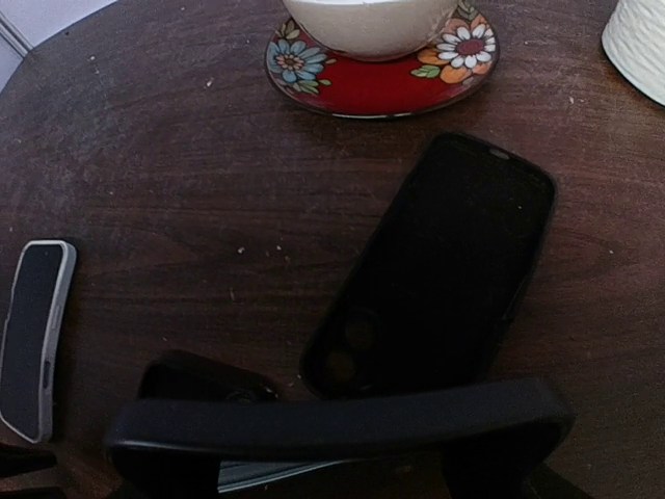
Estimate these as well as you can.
Prompt: Looking at this photo, what's the depth of pixel (589, 134) in cm? A rough figure will do. Answer in a sentence.
Response: Its depth is about 17cm.

Prompt: Between pixel (538, 306) and pixel (446, 140), which is further from where the shot was taken? Answer in a sentence.
Response: Pixel (446, 140) sits farther back.

Prompt: Pixel (247, 318) is how far from the camera in cm? A rough figure will do. Tell me briefly.
Response: About 17cm.

